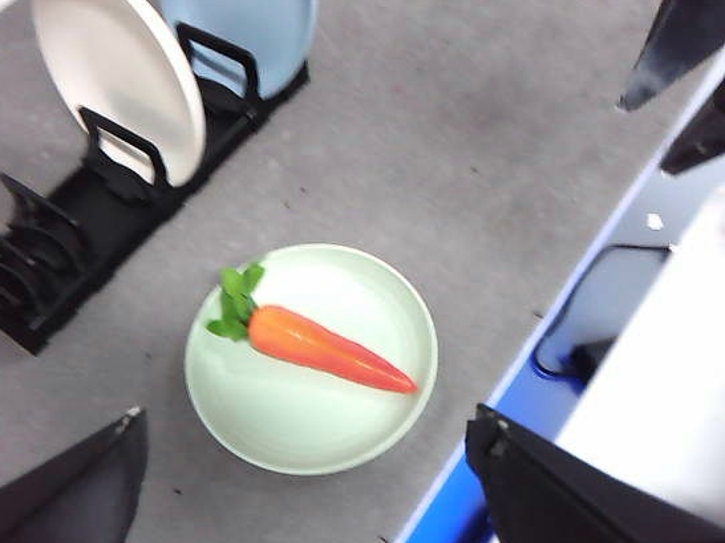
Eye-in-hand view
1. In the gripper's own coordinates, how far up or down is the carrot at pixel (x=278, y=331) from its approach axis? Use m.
down: 0.114m
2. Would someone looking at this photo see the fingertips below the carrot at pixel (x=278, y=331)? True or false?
true
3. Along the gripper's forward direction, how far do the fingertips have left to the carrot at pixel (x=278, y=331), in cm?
32.4cm
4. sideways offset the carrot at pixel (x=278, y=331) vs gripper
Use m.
left: 0.025m
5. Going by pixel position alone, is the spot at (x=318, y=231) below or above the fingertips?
above
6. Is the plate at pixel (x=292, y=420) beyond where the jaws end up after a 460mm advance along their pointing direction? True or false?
false
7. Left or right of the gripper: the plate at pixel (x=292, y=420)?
left
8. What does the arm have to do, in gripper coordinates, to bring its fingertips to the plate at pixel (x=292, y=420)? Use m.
left: 0.014m, down: 0.182m, forward: 0.301m
